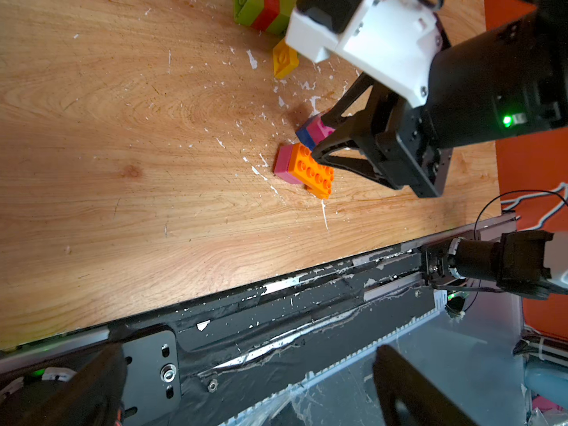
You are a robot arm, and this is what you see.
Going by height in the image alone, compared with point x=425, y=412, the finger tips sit higher.
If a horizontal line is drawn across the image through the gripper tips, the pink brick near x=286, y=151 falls above it.
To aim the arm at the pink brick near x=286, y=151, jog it 45 millimetres to the right and 9 millimetres up.
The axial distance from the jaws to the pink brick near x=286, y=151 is 232 millimetres.
